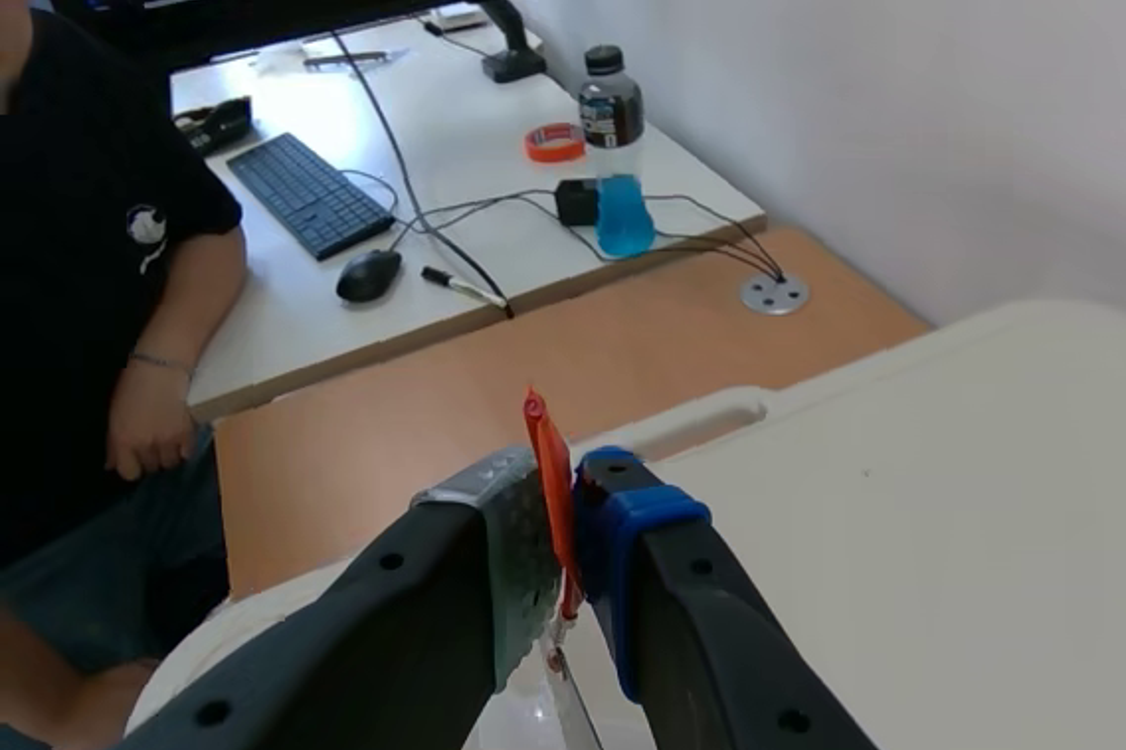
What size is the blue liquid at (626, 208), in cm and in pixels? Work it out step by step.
True span: about 9.0 cm
Opposite edges: (626, 177), (626, 256)
Span in pixels = 256 - 177 = 79 px
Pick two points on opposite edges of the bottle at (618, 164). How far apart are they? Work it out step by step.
True span: about 22.8 cm
Opposite edges: (604, 46), (630, 256)
Span in pixels = sqrt((630 - 604)^2 + (256 - 46)^2) = 212 px
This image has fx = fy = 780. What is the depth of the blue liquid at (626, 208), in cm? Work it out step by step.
Depth = focal length * true span / span in pixels = 780 * 9.0 / 79 = 88.9 cm
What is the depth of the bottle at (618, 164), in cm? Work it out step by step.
Depth = focal length * true span / span in pixels = 780 * 22.8 / 212 = 83.9 cm
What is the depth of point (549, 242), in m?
0.960
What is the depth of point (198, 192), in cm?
87.7
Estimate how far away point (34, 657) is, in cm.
72.6
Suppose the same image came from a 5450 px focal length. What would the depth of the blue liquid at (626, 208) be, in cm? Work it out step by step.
Depth = focal length * true span / span in pixels = 5450 * 9.0 / 79 = 620.9 cm
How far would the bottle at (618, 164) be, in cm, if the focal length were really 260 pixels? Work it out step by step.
Depth = focal length * true span / span in pixels = 260 * 22.8 / 212 = 28.0 cm
